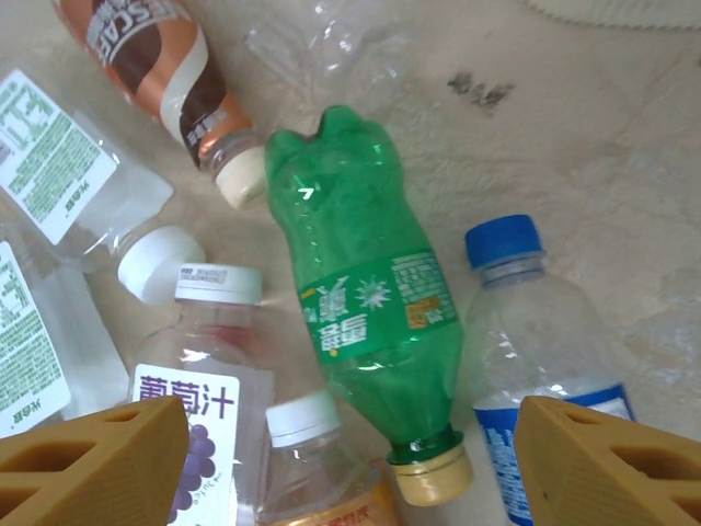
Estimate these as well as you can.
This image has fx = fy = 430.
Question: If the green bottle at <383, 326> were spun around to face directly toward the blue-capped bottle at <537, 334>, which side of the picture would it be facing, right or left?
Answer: Right

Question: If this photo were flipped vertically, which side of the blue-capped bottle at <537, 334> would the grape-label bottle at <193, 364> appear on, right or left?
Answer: Left

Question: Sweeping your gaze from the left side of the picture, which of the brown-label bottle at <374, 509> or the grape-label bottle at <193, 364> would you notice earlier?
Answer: The grape-label bottle

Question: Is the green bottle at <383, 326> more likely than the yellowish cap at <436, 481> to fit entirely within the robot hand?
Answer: No

